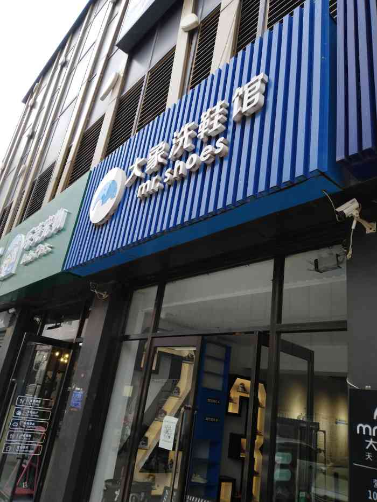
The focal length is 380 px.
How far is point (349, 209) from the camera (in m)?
2.695
